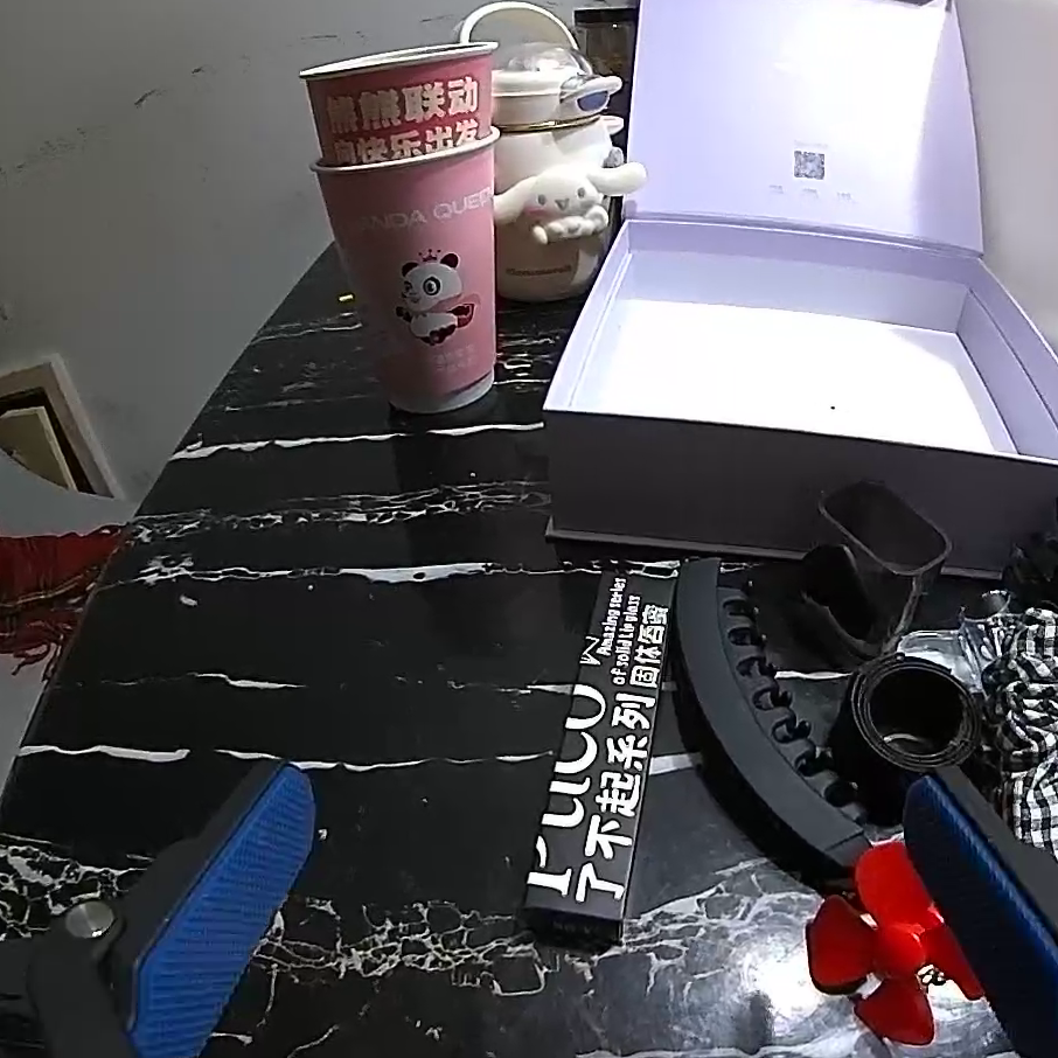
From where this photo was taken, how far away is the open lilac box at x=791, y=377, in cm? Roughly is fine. I'd say 36cm.
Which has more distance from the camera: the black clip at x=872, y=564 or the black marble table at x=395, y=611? The black marble table lies farther out.
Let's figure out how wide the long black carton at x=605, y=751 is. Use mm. About 25mm.
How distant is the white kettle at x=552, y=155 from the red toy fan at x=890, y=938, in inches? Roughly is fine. Approximately 16in.
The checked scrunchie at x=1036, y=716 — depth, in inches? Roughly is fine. Looks like 6in.
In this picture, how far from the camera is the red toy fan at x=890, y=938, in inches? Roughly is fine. I'd estimate 6in.
